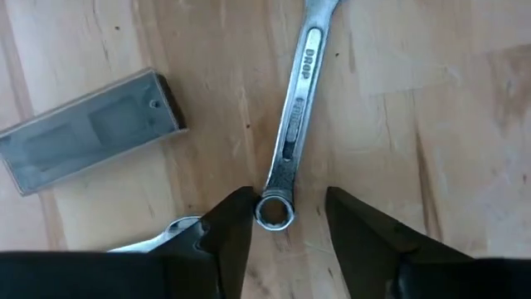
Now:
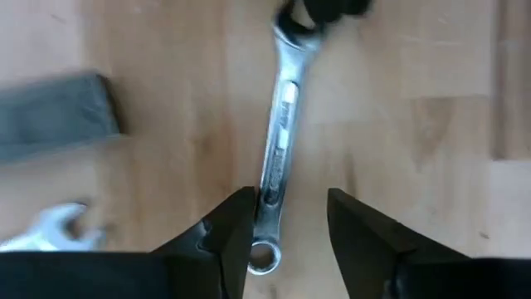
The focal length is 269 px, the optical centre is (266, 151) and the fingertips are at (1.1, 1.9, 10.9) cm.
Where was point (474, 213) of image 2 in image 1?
out of view
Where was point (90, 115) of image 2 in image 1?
[154, 114]
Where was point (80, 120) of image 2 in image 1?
[145, 119]
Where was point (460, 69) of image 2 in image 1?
out of view
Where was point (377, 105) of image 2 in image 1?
[442, 63]
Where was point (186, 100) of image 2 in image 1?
[238, 86]
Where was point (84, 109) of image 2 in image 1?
[148, 108]
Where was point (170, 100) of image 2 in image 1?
[224, 88]
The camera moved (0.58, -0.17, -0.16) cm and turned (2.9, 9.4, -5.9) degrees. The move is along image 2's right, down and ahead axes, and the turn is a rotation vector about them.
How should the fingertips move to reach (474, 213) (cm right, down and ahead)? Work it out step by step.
Match in image 1: out of view, so can't triangulate
Estimated depth: about 12.9 cm
Right of the camera: about 10.2 cm
Down from the camera: about 3.0 cm
From the fingertips = (right, down, depth) - fingertips = (10.2, 3.0, 12.9) - (1.1, 1.9, 10.9) = (9.1, 1.1, 2.0) cm
Is that point where the fingertips would close? no
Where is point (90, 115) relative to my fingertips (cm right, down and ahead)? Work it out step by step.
Match in image 1: (154, 114)
Lens distortion: small, but the parallax is too slight for a reliable depth
Estimated depth: about 9.0 cm
Right of the camera = (x - centre x) * depth / focal length = (90 - 266) * 9.0 / 269 = -5.9 cm
Down from the camera = (y - centre y) * depth / focal length = (115 - 151) * 9.0 / 269 = -1.2 cm
From the fingertips = (right, down, depth) - fingertips = (-5.9, -1.2, 9.0) - (1.1, 1.9, 10.9) = (-7.0, -3.1, -1.9) cm
Is that point where the fingertips would close? no
